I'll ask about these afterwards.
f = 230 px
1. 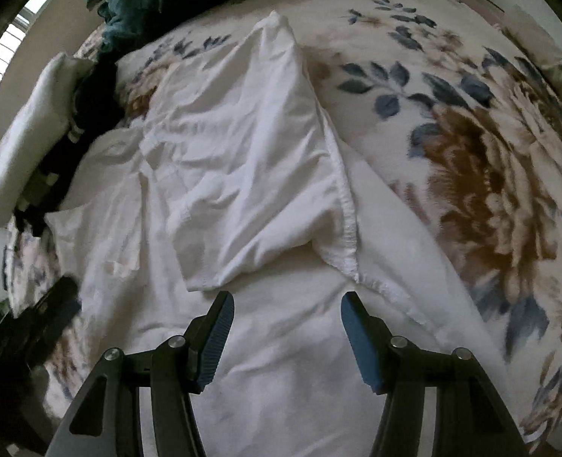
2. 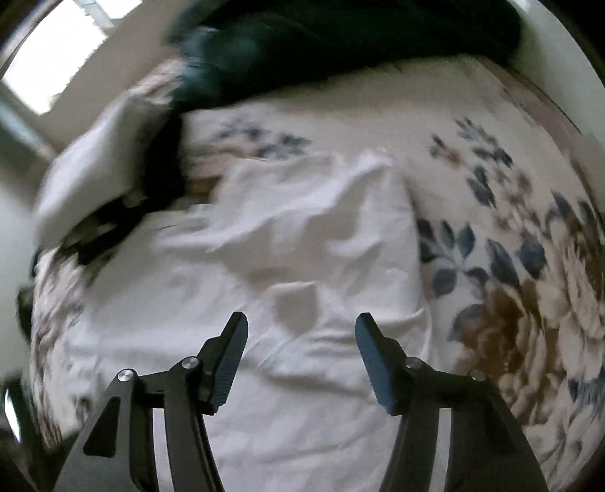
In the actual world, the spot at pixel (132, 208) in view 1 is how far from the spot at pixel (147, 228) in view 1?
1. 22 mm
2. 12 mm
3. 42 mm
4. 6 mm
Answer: 3
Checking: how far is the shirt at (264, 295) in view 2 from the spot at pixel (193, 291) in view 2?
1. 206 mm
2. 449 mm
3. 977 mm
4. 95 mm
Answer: 4
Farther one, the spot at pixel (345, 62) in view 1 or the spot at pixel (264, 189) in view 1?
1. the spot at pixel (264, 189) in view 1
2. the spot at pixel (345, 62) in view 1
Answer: 2
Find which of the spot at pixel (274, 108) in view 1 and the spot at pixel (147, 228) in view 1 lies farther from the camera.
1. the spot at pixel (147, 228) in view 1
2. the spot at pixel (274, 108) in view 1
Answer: 1
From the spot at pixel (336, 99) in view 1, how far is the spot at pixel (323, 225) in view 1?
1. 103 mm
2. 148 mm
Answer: 2
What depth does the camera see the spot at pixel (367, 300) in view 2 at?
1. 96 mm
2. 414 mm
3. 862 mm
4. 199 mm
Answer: 4
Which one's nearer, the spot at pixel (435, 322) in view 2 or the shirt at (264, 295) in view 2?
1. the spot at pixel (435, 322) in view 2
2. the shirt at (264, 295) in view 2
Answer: 1
